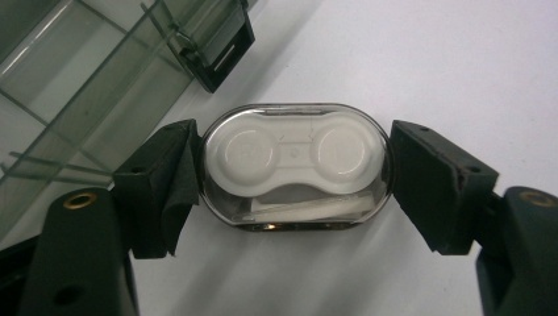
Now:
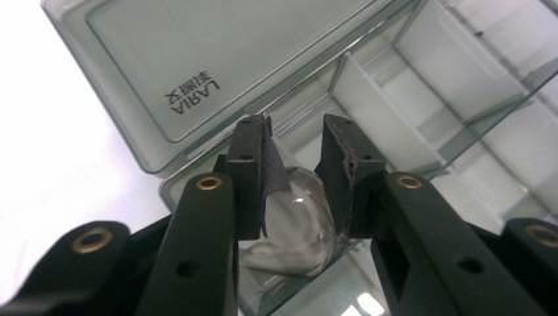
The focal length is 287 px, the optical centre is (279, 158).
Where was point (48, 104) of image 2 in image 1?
out of view
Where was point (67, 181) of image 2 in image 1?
out of view
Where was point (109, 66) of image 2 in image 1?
out of view
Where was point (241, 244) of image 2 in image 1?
on the gripper
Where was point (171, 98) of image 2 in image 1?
out of view
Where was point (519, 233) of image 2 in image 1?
on the gripper
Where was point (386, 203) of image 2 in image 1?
on the gripper
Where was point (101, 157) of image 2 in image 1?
out of view
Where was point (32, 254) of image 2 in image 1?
out of view
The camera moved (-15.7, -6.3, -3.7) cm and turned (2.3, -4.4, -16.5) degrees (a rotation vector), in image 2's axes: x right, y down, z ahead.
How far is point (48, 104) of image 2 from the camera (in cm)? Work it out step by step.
Match in image 1: out of view, so can't triangulate
Depth by eye ≈ 16.2 cm
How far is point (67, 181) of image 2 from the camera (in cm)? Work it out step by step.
Match in image 1: out of view, so can't triangulate
Depth by eye ≈ 15.4 cm
